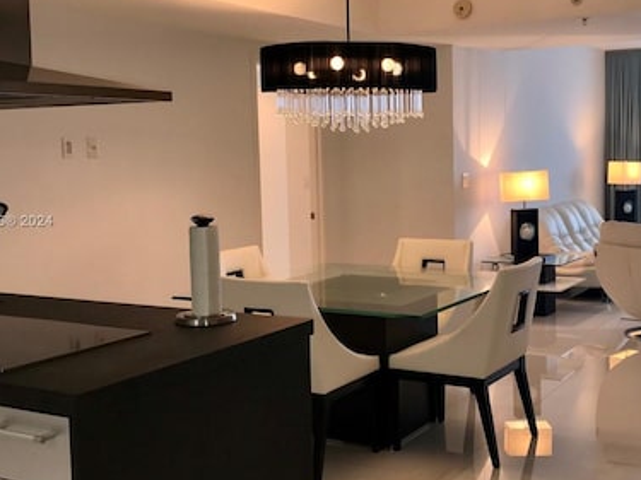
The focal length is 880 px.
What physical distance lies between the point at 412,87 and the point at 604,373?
92.4 inches

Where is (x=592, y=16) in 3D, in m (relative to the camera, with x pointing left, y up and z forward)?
(-1.83, 1.51, 5.79)

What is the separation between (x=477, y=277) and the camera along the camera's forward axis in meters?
4.73

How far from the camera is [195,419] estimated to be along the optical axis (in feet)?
7.82

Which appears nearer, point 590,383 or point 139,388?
point 139,388

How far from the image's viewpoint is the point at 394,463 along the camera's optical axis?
4.07m

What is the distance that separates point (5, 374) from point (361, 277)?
288 centimetres

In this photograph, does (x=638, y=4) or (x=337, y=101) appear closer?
(x=337, y=101)

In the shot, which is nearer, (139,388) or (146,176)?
(139,388)

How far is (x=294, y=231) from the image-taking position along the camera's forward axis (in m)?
8.07

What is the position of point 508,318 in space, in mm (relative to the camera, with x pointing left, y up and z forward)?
(-852, -356, 3943)

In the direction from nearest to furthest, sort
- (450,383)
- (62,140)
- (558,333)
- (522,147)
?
(450,383), (62,140), (558,333), (522,147)

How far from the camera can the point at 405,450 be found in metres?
4.24

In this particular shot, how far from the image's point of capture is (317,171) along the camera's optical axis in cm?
777

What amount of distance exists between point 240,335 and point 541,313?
16.9ft

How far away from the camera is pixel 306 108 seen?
4589 mm

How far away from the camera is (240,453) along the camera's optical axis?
2.54m

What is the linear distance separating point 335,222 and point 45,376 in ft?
18.9

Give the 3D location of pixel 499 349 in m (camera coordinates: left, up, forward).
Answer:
(-0.82, -0.50, 3.98)

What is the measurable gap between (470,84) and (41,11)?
386cm

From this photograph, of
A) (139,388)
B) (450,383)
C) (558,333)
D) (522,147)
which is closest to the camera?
(139,388)

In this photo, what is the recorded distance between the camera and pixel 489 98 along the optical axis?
7.88 m

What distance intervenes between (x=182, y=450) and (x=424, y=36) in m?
4.95
